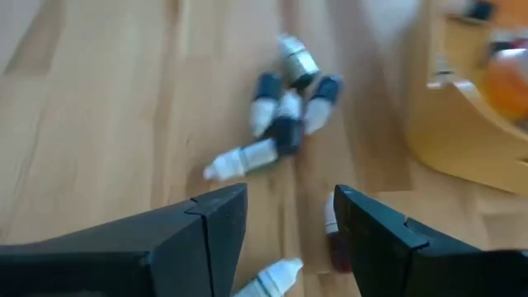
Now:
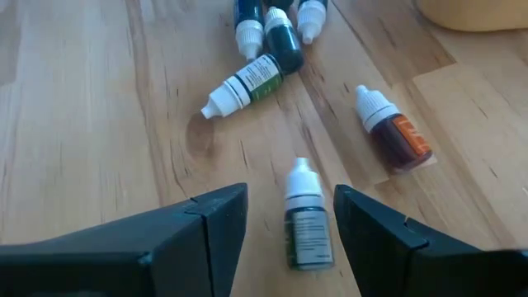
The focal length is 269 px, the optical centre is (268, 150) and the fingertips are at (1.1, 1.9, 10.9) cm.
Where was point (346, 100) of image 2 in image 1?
[321, 195]
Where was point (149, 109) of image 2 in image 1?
[160, 148]
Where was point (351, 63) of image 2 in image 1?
[336, 163]
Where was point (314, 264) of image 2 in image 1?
out of view
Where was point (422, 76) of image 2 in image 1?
[385, 193]
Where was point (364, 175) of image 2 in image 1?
[313, 264]
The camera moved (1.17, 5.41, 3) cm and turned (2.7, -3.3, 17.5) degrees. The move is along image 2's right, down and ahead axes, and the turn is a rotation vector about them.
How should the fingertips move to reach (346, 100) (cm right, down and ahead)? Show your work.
Match in image 1: (321, 195)
Lens distortion: small
Without the rotation = (321, 195) rotated by (-2.7, 3.3, -17.5) degrees = (351, 188)
Parallax in y = 188 − 100 = 88 px
Pixels from centre = 188 − 150 = 38 px
Depth = (focal length × move down − pixels from centre × move ahead) / parallax = (269 × 5.41 − 38 × 3) / 88 = (1455.29 − 114) / 88 = 1341.29 / 88 = 15.2 cm
Right of the camera = (x − centre x) × depth / focal length = (346 − 268) × 15.2 / 269 = 4.4 cm
Down from the camera = (y − centre y) × depth / focal length = (100 − 150) × 15.2 / 269 = -2.8 cm
From the fingertips = (right, down, depth) − fingertips = (4.4, -2.8, 15.2) − (1.1, 1.9, 10.9) = (3.3, -4.7, 4.3) cm
Between the fingers? no
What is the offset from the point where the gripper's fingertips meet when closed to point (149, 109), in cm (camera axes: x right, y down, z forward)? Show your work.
Match in image 1: (160, 148)
Lens distortion: small
Without the rotation = (160, 148) rotated by (-2.7, 3.3, -17.5) degrees = (183, 190)
Parallax in y = 190 − 109 = 81 px
Pixels from centre = 190 − 150 = 40 px
Depth = (focal length × move down − pixels from centre × move ahead) / parallax = (269 × 5.41 − 40 × 3) / 81 = (1455.29 − 120) / 81 = 1335.29 / 81 = 16.5 cm
Right of the camera = (x − centre x) × depth / focal length = (149 − 268) × 16.5 / 269 = -7.3 cm
Down from the camera = (y − centre y) × depth / focal length = (109 − 150) × 16.5 / 269 = -2.5 cm
From the fingertips = (right, down, depth) − fingertips = (-7.3, -2.5, 16.5) − (1.1, 1.9, 10.9) = (-8.4, -4.4, 5.6) cm
Between the fingers? no
